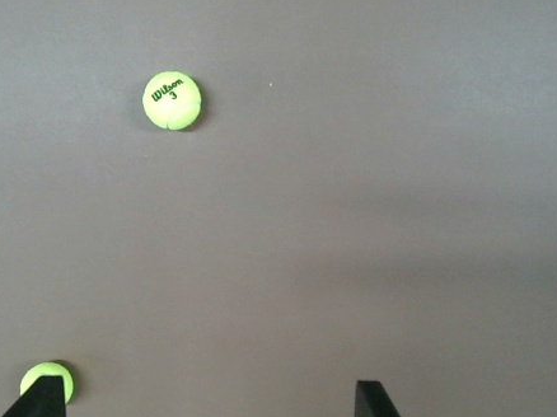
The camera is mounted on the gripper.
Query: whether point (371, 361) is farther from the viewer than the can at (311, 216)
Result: Can not found.
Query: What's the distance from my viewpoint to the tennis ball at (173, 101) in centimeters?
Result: 56.5
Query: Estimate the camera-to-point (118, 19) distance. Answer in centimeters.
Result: 60.2
